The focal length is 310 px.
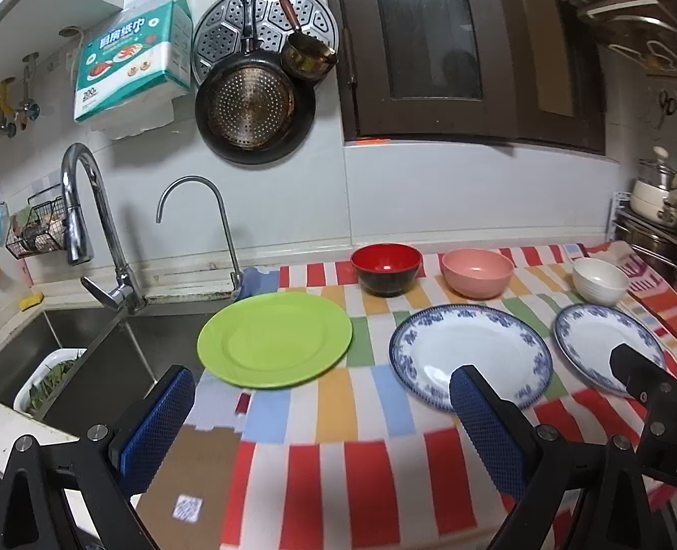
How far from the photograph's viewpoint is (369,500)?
0.20m

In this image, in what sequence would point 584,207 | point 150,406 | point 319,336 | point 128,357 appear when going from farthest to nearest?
point 584,207 → point 128,357 → point 319,336 → point 150,406

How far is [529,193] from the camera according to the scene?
0.55 meters

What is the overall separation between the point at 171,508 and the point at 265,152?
0.52 metres

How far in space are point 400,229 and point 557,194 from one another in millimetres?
385

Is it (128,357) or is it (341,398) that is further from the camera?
(128,357)

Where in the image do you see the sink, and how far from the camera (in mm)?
(74, 340), 615 mm

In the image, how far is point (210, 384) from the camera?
34.5 centimetres

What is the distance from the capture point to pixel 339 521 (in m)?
0.18

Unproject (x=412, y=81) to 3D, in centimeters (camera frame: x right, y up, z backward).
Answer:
(14.7, 37.1, -49.8)

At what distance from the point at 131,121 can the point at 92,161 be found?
3.94 inches

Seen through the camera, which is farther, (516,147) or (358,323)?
(516,147)

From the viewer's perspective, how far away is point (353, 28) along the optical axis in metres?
0.46

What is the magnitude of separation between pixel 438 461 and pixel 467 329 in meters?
0.21

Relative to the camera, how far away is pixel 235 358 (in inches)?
14.31

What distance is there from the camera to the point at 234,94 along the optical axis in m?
0.42

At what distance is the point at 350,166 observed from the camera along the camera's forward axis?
53.1cm

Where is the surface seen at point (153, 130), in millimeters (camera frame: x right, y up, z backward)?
(-357, 285, -476)
